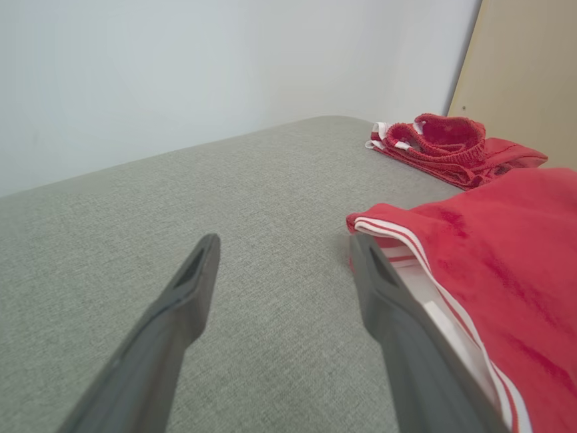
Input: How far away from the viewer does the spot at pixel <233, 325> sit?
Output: 18.0 cm
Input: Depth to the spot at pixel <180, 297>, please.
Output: 7.6 cm
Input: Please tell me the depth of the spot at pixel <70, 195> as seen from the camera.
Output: 28.1 cm
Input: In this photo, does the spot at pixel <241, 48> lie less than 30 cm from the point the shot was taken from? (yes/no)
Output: No
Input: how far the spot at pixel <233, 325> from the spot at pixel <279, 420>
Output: 5.6 cm
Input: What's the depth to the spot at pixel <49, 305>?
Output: 17.8 cm
